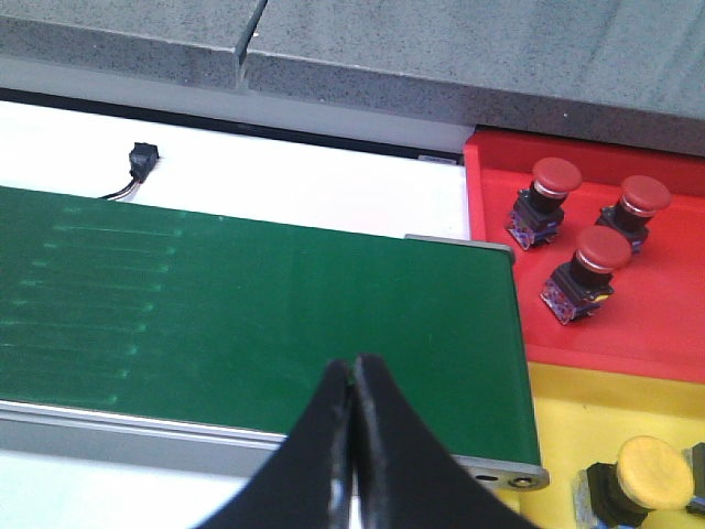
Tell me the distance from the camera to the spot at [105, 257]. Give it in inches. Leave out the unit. 13.5
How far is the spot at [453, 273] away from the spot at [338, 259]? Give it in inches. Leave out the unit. 3.0
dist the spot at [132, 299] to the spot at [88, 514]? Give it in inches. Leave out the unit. 4.8
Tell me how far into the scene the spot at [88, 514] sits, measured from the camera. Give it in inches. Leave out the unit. 12.2
